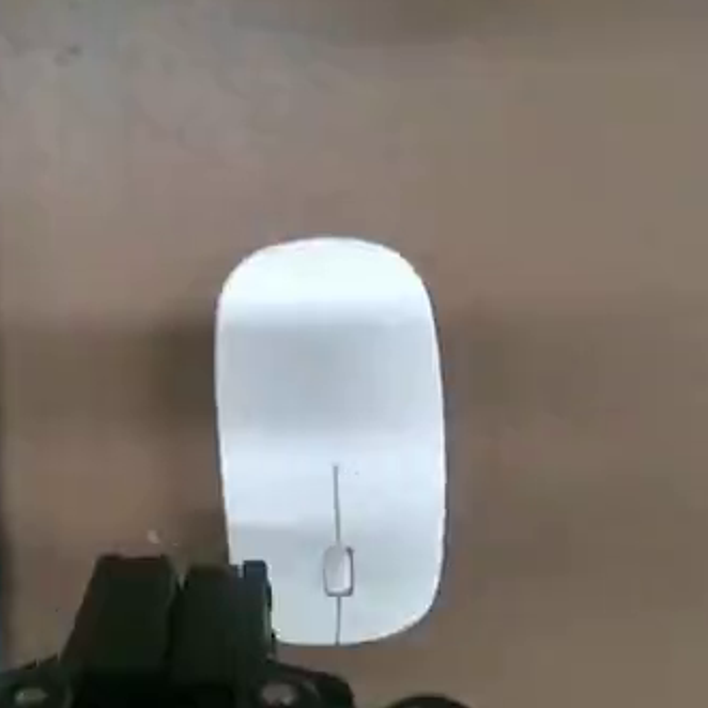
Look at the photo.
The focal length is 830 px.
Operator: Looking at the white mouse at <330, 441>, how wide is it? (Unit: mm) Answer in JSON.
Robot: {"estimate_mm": 59}
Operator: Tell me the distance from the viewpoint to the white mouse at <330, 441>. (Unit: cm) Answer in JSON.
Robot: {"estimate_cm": 21.4}
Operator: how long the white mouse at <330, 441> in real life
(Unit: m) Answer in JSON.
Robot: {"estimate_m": 0.110}
